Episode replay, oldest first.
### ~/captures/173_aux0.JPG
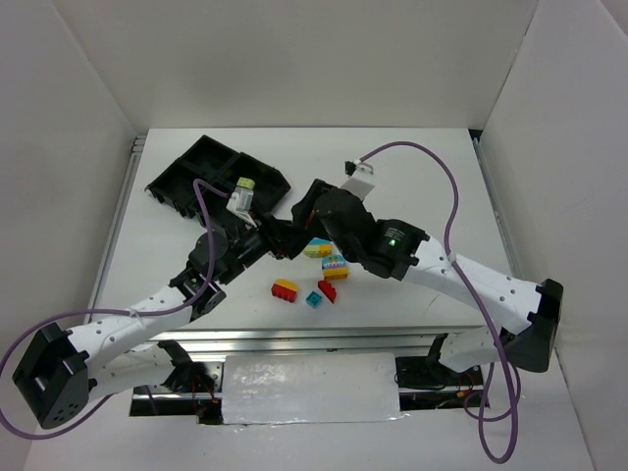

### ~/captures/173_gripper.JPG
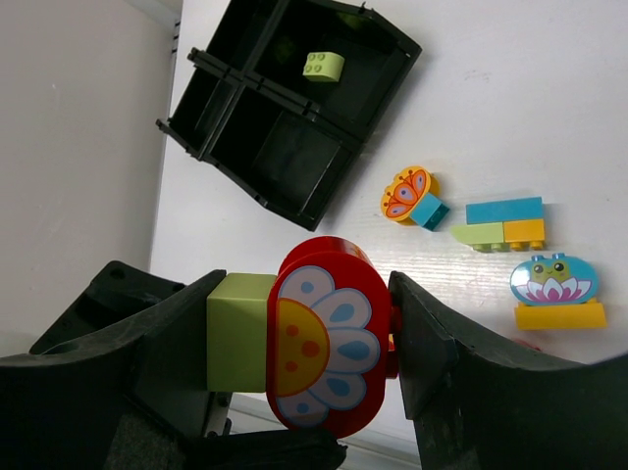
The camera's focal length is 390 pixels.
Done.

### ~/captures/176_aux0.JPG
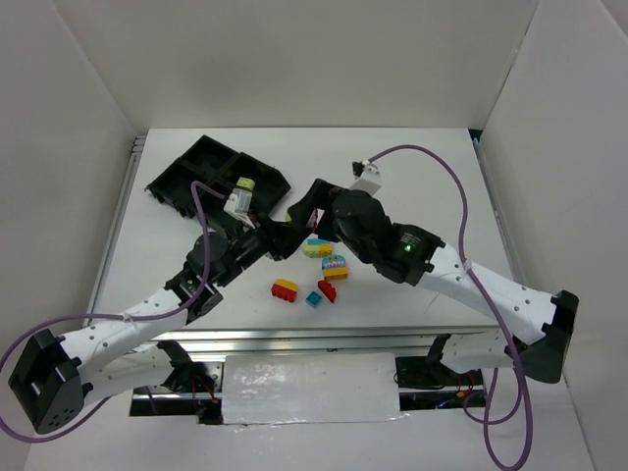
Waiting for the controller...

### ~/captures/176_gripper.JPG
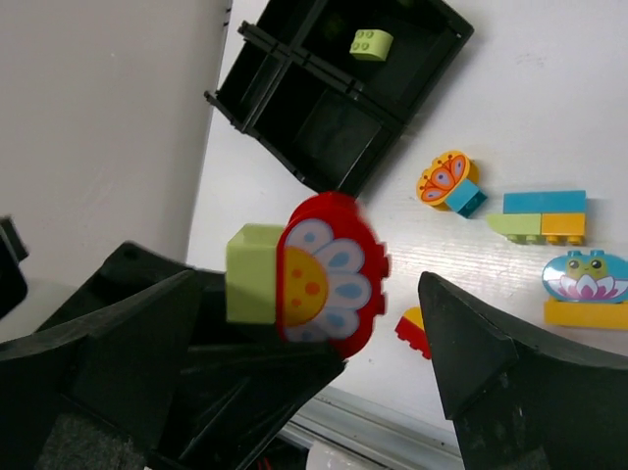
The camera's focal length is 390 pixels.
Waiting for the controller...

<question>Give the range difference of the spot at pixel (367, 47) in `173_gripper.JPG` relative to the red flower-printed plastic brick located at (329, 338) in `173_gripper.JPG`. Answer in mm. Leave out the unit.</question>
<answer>367</answer>
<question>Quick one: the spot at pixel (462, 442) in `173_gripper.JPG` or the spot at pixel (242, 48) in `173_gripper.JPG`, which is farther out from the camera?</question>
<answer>spot at pixel (242, 48) in `173_gripper.JPG`</answer>
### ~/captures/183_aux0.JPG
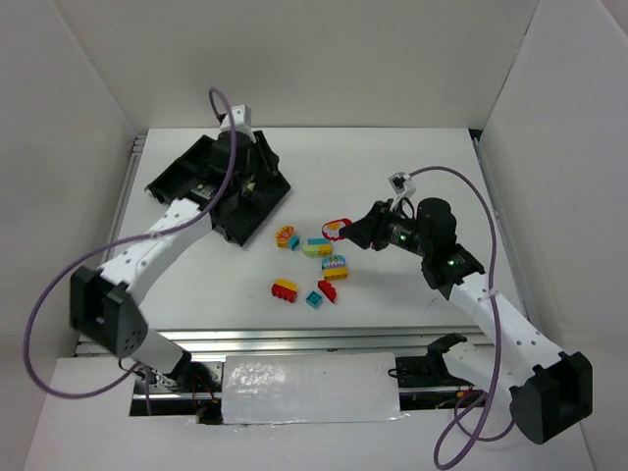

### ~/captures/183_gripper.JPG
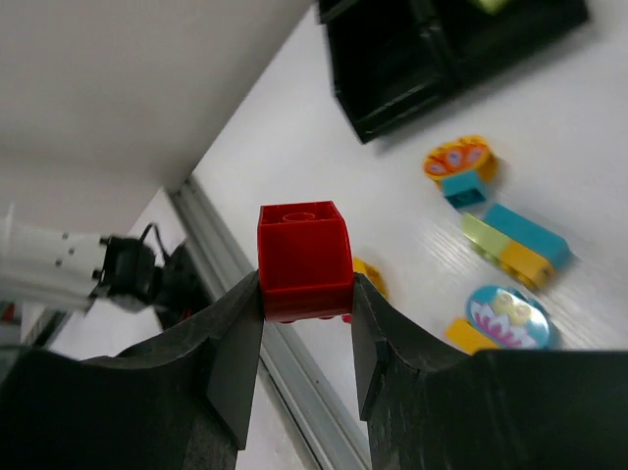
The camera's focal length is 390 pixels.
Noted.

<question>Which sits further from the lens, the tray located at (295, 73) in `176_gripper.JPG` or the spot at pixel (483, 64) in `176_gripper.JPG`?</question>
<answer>tray located at (295, 73) in `176_gripper.JPG`</answer>
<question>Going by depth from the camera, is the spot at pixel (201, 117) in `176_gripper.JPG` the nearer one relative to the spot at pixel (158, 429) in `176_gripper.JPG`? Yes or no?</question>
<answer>no</answer>
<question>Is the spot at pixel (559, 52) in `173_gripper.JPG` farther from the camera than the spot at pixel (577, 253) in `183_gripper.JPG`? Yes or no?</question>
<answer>yes</answer>
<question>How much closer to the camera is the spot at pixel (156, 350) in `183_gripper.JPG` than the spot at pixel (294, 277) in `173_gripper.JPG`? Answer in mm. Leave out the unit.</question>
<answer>44</answer>
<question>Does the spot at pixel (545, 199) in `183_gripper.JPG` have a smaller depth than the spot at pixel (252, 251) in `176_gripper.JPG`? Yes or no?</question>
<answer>no</answer>
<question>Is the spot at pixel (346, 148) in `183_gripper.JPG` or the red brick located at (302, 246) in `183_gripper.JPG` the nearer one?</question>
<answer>red brick located at (302, 246) in `183_gripper.JPG`</answer>
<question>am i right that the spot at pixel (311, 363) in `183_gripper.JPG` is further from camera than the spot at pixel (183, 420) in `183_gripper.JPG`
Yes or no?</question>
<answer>yes</answer>
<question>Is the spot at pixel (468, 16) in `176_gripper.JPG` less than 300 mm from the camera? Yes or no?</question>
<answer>no</answer>
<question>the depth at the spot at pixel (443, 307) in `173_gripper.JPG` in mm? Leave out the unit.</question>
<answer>106</answer>
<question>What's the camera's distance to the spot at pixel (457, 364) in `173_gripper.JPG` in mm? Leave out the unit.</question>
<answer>75</answer>
